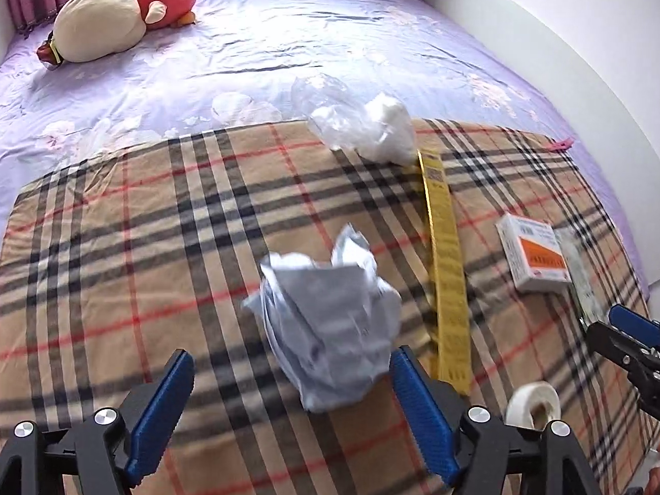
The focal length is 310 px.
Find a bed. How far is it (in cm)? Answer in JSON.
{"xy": [242, 54], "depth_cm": 67.9}
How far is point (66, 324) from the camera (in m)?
0.128
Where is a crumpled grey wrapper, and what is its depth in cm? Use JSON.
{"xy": [326, 315], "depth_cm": 9.7}
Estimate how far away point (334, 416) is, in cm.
12.4
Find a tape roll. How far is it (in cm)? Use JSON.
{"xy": [535, 401], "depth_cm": 12.0}
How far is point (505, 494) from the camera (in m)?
0.107
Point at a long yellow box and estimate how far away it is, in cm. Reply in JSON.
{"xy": [443, 261], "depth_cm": 14.9}
